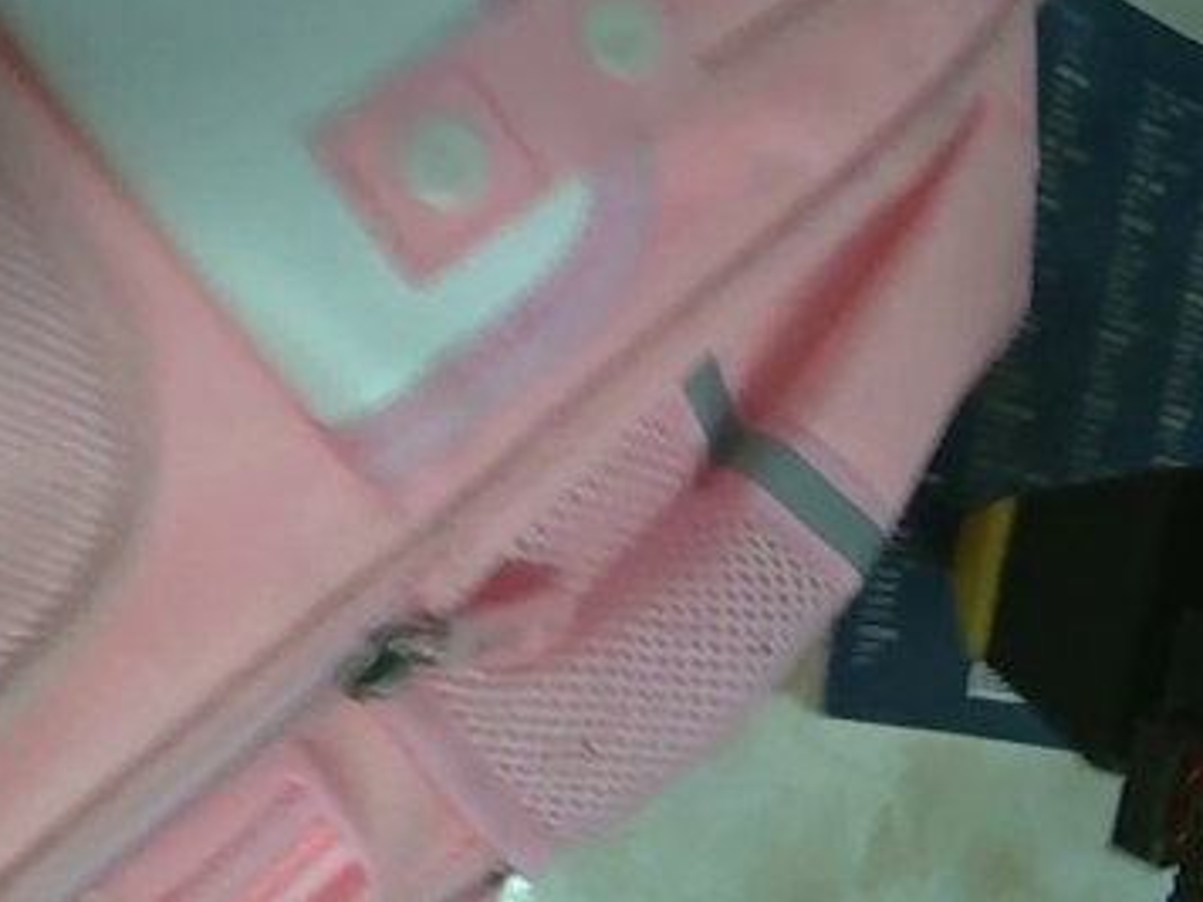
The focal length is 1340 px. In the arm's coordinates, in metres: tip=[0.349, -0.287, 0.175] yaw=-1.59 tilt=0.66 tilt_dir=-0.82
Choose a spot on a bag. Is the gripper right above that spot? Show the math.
Bag: at (258, 133)
Going straight down, the gripper lands at: (195, 622)
Error right in the picture: about 0.006 m
Error up in the picture: about 0.063 m
Picture right, in the arm's axes = (cos(yaw), sin(yaw)) = (cos(-1.59), sin(-1.59)) = (-0.019, -1.000)
Picture up, in the arm's axes = (-sin(yaw), cos(yaw)) = (1.000, -0.019)
Move = error right * picture right + error up * picture up = 0.006 * (-0.019, -1.000) + 0.063 * (1.000, -0.019) = (0.063, -0.007) m
Target = tip + move = (0.349, -0.287) + (0.063, -0.007) = (0.412, -0.294) m
Distance to move = sqrt(0.063^2 + (-0.007)^2) = 0.063 m
Lined up (within 0.02 m)? 0.063 >= 0.02, so no
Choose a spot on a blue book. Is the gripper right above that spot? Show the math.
Blue book: at (1167, 140)
Going straight down, the gripper lands at: (195, 622)
Error right in the picture: about 0.266 m
Error up in the picture: about 0.092 m
Picture right, in the arm's axes = (cos(yaw), sin(yaw)) = (cos(-1.59), sin(-1.59)) = (-0.019, -1.000)
Picture up, in the arm's axes = (-sin(yaw), cos(yaw)) = (1.000, -0.019)
Move = error right * picture right + error up * picture up = 0.266 * (-0.019, -1.000) + 0.092 * (1.000, -0.019) = (0.087, -0.268) m
Target = tip + move = (0.349, -0.287) + (0.087, -0.268) = (0.436, -0.555) m
Distance to move = sqrt(0.087^2 + (-0.268)^2) = 0.282 m
Lined up (within 0.02 m)? 0.282 >= 0.02, so no
